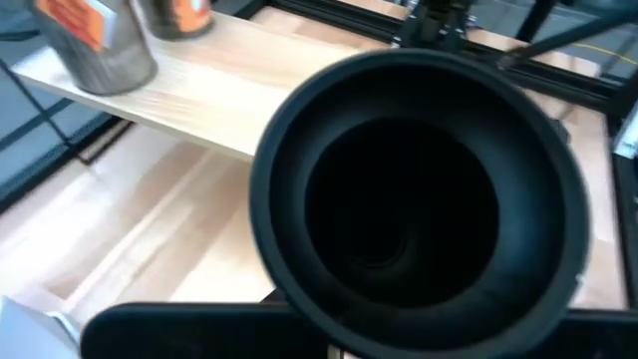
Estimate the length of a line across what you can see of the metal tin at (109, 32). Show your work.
Physical size ≈ 7.0 cm
Edge pixels: (59, 55), (137, 21)
Size in the image = sqrt((137 - 59)^2 + (55 - 21)^2) = 85 px
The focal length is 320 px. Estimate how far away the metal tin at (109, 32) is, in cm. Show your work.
Depth = focal length * physical size / size in the image = 320 * 7.0 / 85 = 26.4 cm
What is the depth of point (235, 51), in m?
0.374
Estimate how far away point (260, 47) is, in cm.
38.4
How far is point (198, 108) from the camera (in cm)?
31.2
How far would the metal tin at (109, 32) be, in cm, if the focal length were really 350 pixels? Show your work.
Depth = focal length * physical size / size in the image = 350 * 7.0 / 85 = 28.8 cm
